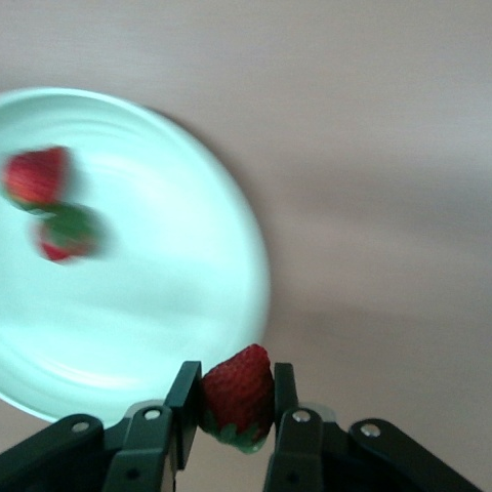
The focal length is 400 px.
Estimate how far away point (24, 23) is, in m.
0.210
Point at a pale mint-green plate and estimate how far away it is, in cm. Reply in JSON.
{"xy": [88, 335], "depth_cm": 25.4}
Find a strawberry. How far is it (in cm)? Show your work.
Pixel: (236, 412)
Endpoints: (235, 446), (239, 352)
Span in the image = √((239 − 235)² + (446 − 352)²) = 94 px
Physical span ≈ 3.2 cm
Depth = focal length × physical span ÷ span in the image = 400 × 3.2 ÷ 94 = 13.6 cm
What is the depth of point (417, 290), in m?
0.242
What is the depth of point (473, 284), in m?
0.239
